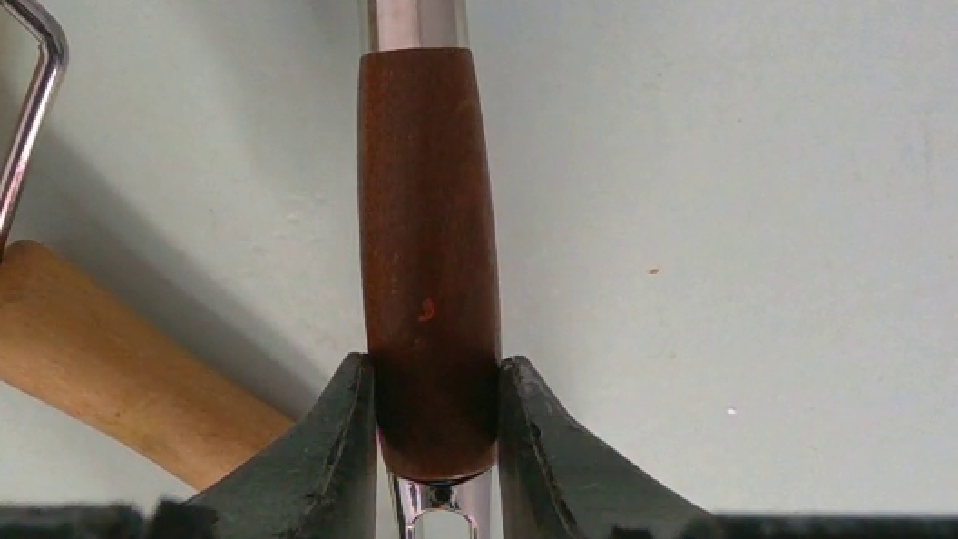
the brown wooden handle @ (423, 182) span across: 0.9 inches.
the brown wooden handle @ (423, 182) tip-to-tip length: 2.9 inches.
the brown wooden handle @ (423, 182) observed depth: 5.0 inches.
